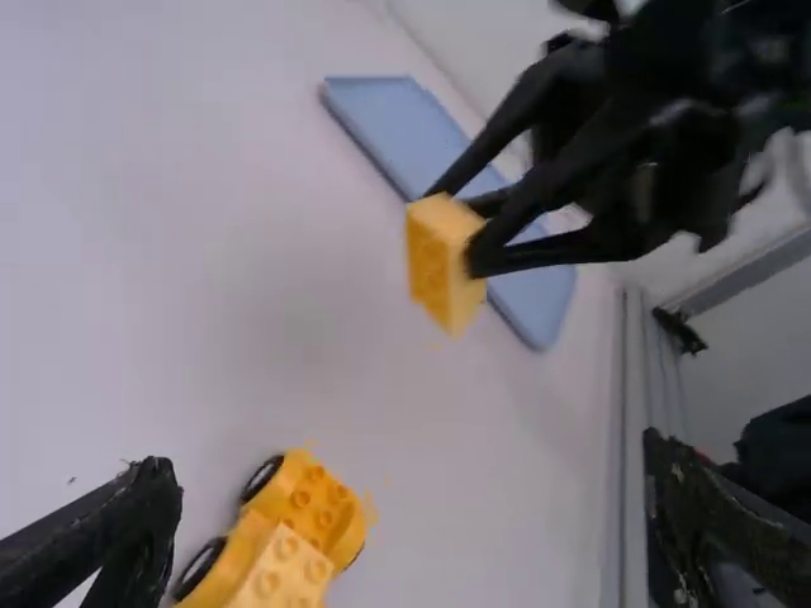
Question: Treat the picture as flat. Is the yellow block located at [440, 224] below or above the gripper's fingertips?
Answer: Above.

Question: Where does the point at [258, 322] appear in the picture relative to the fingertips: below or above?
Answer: Above.

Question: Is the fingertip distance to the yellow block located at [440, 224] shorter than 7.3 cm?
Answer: No.

